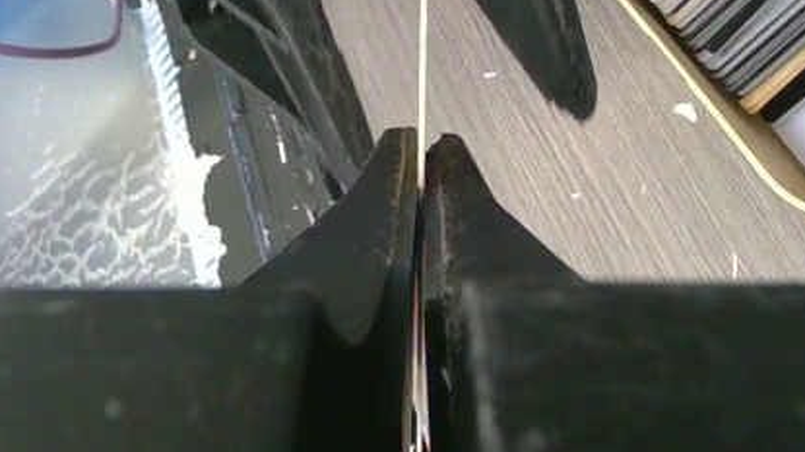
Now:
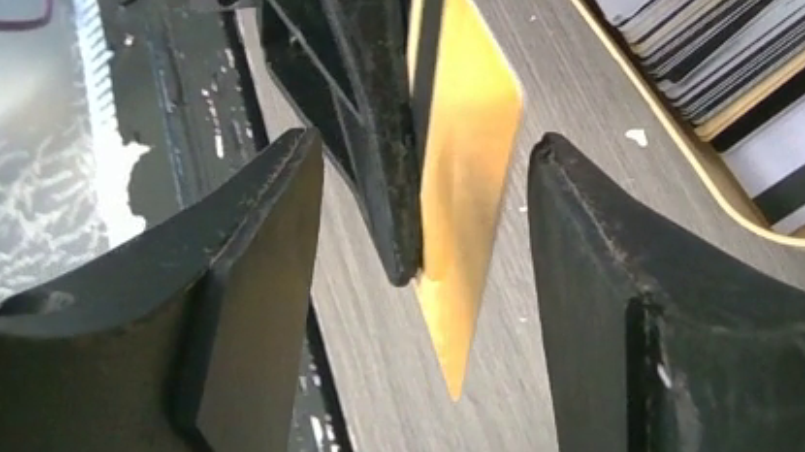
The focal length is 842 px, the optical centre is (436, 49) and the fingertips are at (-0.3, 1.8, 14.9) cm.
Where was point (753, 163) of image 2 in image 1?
out of view
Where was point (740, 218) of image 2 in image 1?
[787, 194]
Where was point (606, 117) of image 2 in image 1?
[653, 93]
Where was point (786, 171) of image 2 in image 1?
out of view
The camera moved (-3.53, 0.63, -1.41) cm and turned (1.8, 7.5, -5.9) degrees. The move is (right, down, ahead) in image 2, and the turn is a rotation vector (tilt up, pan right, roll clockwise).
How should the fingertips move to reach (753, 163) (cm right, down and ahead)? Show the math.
In image 1: out of view, so can't triangulate
Estimated depth ≈ 33.1 cm
Right of the camera = (x − centre x) × depth ÷ focal length = (753 − 436) × 33.1 ÷ 842 = 12.5 cm
Down from the camera = (y − centre y) × depth ÷ focal length = (163 − 49) × 33.1 ÷ 842 = 4.5 cm
From the fingertips = (right, down, depth) − fingertips = (12.5, 4.5, 33.1) − (-0.3, 1.8, 14.9) = (12.8, 2.7, 18.2) cm
Between the fingers? no
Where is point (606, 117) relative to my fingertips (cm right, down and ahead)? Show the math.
In image 1: (653, 93)
Lens distortion: small
With the camera's turn undone = (653, 93) rotated by (-1.8, -7.5, 5.9) degrees = (532, 134)
Disparity in x = 532 − 606 = -74 px
Pixels from centre = 532 − 436 = 96 px
Depth = (focal length × move right − pixels from centre × move ahead) ÷ disparity = (842 × (-3.53) − 96 × (-1.41)) ÷ (-74) = (-2972.26 − (-135.36)) ÷ (-74) = -2836.9 ÷ (-74) = 38.3 cm
Right of the camera = (x − centre x) × depth ÷ focal length = (606 − 436) × 38.3 ÷ 842 = 7.7 cm
Down from the camera = (y − centre y) × depth ÷ focal length = (117 − 49) × 38.3 ÷ 842 = 3.1 cm
From the fingertips = (right, down, depth) − fingertips = (7.7, 3.1, 38.3) − (-0.3, 1.8, 14.9) = (8.0, 1.3, 23.4) cm
Between the fingers? no
